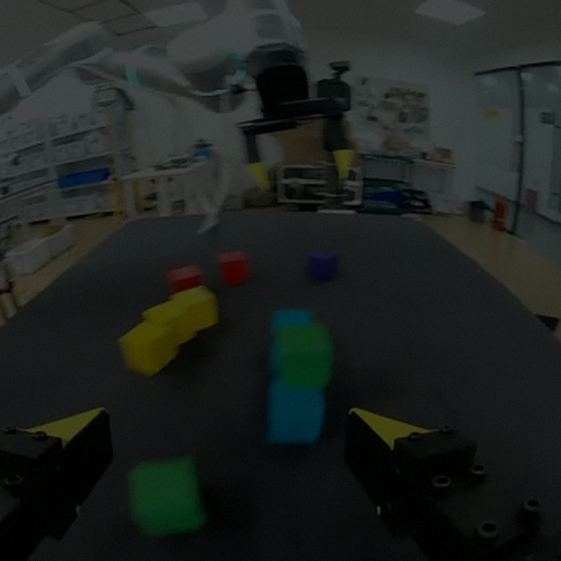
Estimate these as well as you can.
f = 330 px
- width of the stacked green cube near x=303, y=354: 34 millimeters
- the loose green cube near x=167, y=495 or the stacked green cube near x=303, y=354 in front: the loose green cube
